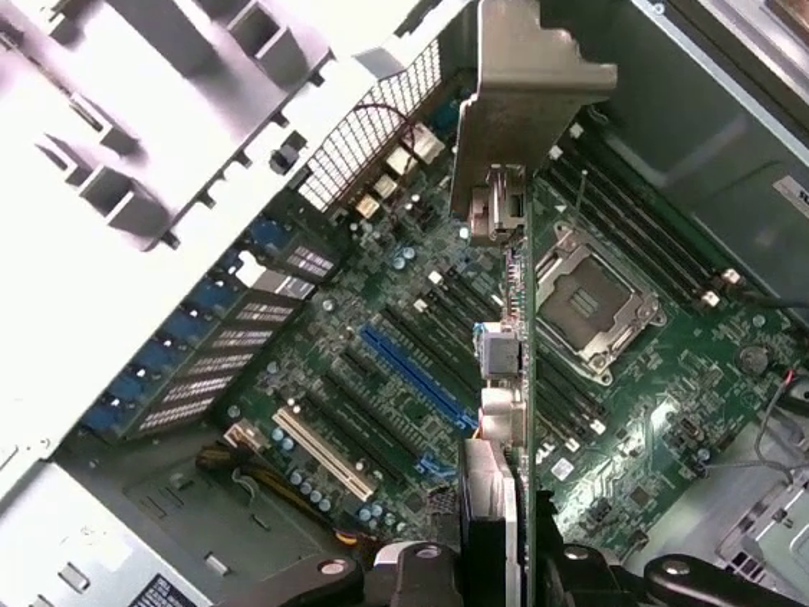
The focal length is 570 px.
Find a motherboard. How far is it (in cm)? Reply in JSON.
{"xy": [655, 366], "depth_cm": 39.2}
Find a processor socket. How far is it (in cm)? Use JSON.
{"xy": [592, 311], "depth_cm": 39.0}
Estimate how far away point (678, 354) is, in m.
0.392
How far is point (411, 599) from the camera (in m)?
0.090
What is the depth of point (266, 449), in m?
0.393
